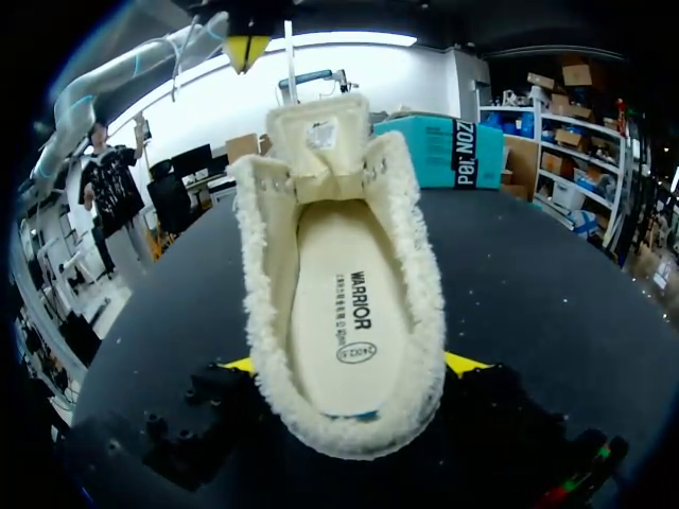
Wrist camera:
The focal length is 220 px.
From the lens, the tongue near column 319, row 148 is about 14.4cm away.
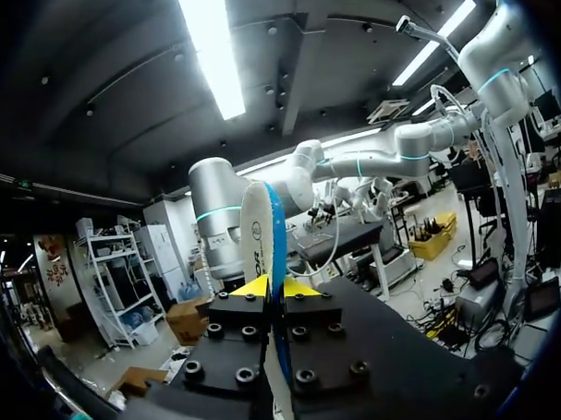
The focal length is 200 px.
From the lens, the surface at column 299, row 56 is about 204.9cm away.
